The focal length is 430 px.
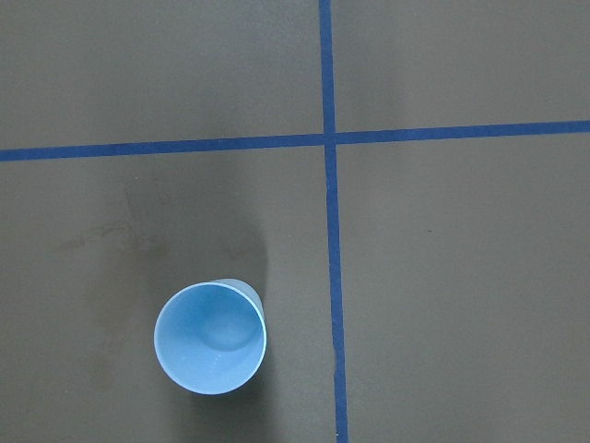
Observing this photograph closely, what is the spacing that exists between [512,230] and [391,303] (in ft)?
0.40

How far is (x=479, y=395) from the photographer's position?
0.37 metres

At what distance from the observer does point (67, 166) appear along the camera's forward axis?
0.37 meters

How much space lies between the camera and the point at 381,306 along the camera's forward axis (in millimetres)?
370

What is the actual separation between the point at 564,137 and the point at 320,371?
0.960 ft

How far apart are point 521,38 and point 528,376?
0.29 m

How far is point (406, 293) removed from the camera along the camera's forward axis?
1.213ft

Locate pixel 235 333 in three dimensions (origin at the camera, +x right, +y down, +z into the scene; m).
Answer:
(-0.051, 0.097, 0.365)

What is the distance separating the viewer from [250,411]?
0.38m

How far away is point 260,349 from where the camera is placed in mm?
301

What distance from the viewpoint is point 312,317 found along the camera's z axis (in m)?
0.37

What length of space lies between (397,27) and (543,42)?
0.411 feet

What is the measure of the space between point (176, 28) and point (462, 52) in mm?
246

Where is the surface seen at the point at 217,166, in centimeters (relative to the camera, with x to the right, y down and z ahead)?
(-6.8, -4.6, 36.9)

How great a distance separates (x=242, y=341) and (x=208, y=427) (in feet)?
0.29

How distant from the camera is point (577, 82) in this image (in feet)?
1.19

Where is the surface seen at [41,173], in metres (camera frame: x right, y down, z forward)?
(-0.222, -0.040, 0.370)

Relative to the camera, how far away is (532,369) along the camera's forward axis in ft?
1.22
